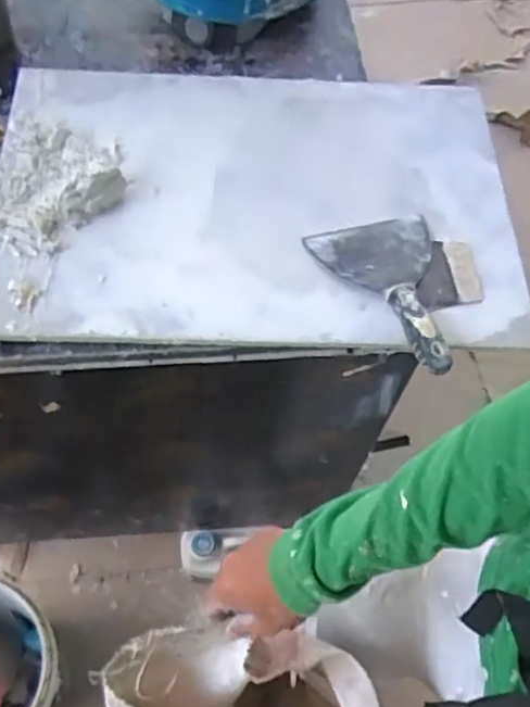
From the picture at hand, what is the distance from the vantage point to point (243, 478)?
1.001 meters

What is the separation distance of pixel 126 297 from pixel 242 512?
55.7cm

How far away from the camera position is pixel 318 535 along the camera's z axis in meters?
0.494

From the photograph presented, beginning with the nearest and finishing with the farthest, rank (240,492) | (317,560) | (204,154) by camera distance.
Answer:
1. (317,560)
2. (204,154)
3. (240,492)

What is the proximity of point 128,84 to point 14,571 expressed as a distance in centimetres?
92.7

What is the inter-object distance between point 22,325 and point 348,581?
1.357 feet

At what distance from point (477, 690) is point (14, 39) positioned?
0.960 m

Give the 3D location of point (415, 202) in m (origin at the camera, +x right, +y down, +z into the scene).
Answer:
(0.176, -0.174, 0.814)

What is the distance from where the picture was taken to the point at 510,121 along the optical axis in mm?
2106

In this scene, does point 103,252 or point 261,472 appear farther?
point 261,472

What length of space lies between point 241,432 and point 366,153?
378 millimetres

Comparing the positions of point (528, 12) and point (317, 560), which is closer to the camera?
point (317, 560)

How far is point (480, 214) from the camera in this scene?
0.798 metres

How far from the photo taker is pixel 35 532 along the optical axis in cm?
108.4

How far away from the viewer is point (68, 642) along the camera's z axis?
1227 mm

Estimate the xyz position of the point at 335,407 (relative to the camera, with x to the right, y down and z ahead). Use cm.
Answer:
(8.6, 6.9, 81.8)

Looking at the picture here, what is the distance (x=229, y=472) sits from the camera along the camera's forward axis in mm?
972

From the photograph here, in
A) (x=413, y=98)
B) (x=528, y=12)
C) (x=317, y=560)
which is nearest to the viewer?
(x=317, y=560)

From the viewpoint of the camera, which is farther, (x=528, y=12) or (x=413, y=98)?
(x=528, y=12)

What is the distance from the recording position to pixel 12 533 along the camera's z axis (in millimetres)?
1080

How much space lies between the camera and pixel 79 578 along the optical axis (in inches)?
50.89

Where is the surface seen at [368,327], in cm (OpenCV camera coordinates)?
(10.8, -2.5, 70.6)

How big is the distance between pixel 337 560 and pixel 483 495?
0.119m
